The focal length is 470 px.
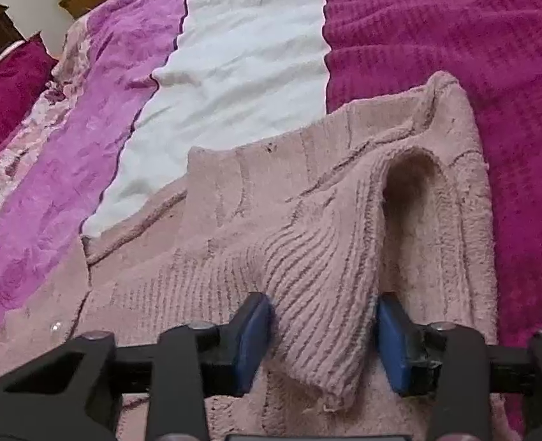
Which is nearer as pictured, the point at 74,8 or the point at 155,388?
the point at 155,388

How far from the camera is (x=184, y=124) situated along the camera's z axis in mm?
471

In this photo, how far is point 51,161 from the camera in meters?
0.792

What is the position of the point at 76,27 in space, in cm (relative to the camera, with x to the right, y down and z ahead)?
(-57.8, -54.7, 122.5)

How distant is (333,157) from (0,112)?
1245 mm

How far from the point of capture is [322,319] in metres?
0.130

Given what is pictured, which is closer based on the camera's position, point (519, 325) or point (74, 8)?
point (519, 325)

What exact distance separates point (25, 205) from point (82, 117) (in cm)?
24.7

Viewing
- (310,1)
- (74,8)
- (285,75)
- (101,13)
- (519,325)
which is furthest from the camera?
(74,8)

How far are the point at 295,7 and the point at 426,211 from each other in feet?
1.432

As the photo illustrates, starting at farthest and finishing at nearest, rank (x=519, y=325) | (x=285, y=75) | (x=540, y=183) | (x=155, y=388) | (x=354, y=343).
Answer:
(x=285, y=75) > (x=540, y=183) > (x=519, y=325) > (x=354, y=343) > (x=155, y=388)

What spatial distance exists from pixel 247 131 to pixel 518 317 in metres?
0.269

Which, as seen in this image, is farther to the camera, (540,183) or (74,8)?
(74,8)

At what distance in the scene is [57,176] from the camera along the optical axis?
2.284 feet

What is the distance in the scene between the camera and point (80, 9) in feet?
7.591

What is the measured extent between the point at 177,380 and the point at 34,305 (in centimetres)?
40.9

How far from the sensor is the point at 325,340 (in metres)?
0.126

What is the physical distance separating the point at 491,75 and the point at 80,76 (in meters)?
1.179

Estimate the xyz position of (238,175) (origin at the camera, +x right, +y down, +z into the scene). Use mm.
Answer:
(-22, -29, 313)

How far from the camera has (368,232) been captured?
139 mm

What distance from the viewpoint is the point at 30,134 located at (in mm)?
1143

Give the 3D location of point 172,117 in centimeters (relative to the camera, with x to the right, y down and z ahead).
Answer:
(-11.1, -11.4, 51.6)

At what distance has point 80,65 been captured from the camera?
121.7 cm
